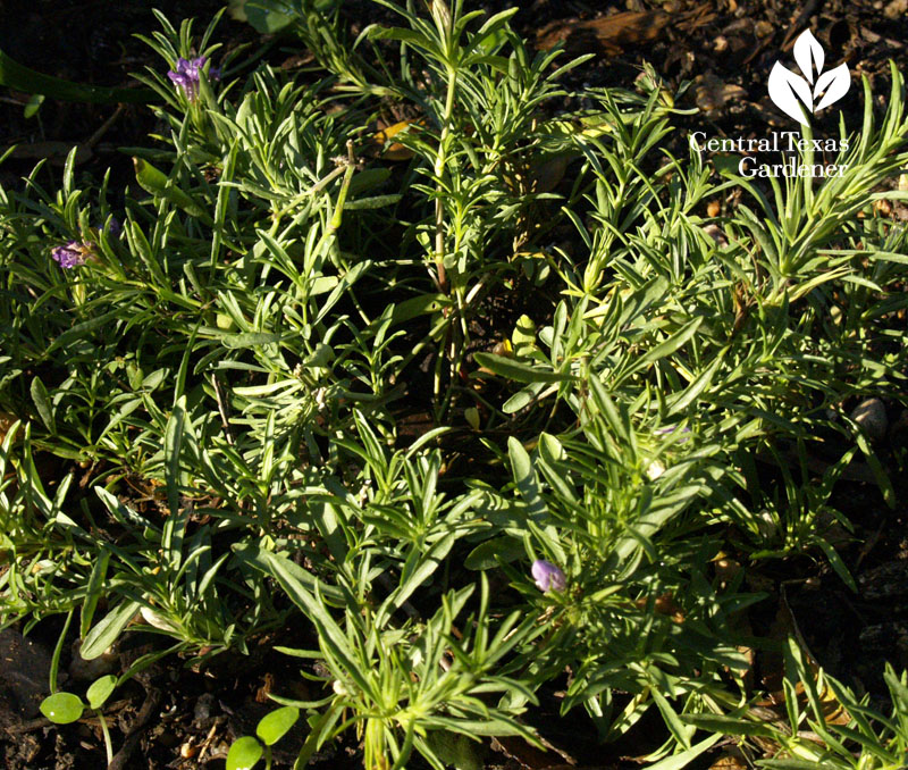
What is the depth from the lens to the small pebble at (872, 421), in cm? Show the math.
Edges: (870, 398), (870, 439)
Actual size across the line of sight ≈ 2.1 cm
Size in pixels = 439 - 398 = 41 px
Focal length ≈ 1650 px
Distance = focal length · actual size / size in pixels = 1650 · 2.1 / 41 = 84.5 cm
